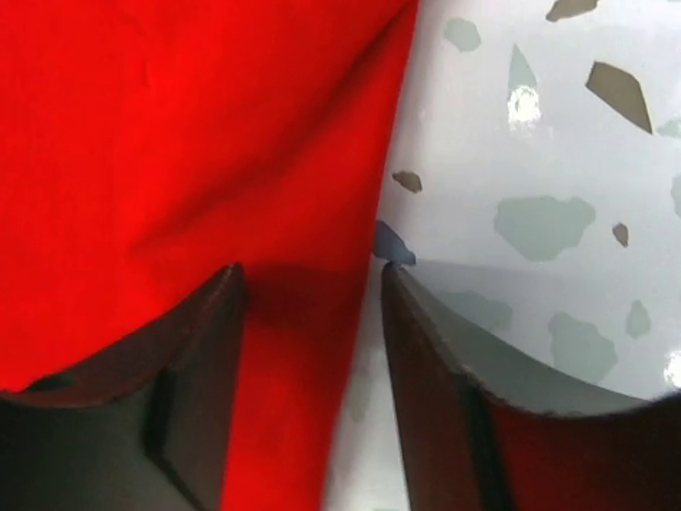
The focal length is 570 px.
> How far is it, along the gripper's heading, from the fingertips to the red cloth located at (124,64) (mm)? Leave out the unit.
60
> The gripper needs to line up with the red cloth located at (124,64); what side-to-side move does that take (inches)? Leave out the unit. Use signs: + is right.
-2.2
